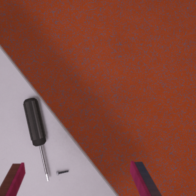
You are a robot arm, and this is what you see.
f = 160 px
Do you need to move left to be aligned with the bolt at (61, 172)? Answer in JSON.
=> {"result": true}
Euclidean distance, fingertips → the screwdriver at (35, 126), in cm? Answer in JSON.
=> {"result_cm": 13.1}
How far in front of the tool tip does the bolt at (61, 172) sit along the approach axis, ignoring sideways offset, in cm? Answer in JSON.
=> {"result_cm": 10.4}
